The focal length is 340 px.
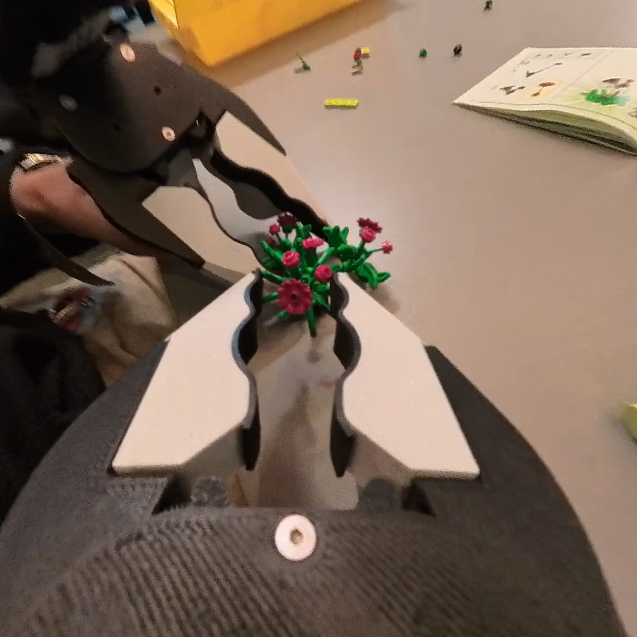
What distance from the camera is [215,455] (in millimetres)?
66

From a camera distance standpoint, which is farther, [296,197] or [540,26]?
[540,26]

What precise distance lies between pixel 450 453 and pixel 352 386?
0.079 feet

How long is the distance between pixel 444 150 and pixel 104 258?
307 millimetres

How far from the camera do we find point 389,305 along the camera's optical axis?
0.198 metres

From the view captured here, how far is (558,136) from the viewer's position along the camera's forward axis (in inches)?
9.78

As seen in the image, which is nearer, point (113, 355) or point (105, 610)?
point (105, 610)

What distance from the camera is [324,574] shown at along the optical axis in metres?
0.048

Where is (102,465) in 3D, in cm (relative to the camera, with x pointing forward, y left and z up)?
(6.2, 4.1, -2.7)

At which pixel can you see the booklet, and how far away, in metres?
(592, 98), 0.241 metres

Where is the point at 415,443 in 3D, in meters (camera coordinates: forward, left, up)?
(0.070, -0.019, -0.025)

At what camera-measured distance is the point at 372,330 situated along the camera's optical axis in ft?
0.329

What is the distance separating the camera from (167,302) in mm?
303

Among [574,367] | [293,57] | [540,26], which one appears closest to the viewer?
[574,367]

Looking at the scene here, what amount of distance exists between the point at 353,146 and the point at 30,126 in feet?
0.721

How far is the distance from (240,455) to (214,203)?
0.811 ft

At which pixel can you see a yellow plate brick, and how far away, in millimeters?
(340,102), 313 millimeters

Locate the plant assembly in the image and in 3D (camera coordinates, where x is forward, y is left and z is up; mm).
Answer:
[357,259], at (181, -20, 32)

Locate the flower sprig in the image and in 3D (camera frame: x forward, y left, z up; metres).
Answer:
(296, 290), at (0.136, 0.010, 0.012)

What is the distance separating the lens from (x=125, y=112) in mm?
150

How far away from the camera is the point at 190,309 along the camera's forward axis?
21.7cm
